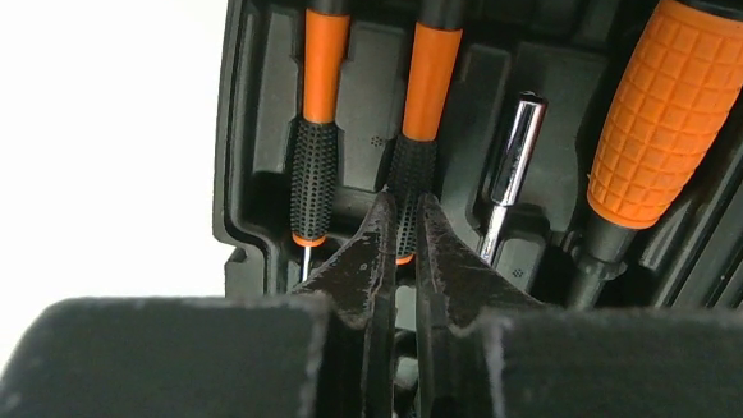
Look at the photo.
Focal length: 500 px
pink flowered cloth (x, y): pink flowered cloth not found
